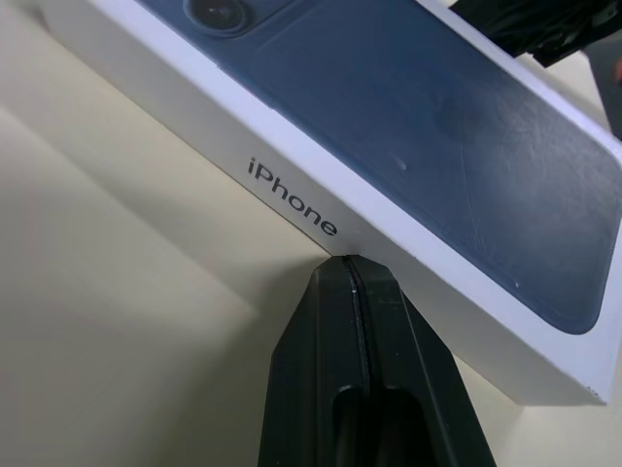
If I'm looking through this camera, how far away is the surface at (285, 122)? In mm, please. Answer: 86
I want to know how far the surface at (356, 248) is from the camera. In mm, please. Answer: 91
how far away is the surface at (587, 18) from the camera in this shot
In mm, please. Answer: 153
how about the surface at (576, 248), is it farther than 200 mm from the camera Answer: No.
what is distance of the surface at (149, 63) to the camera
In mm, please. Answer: 87
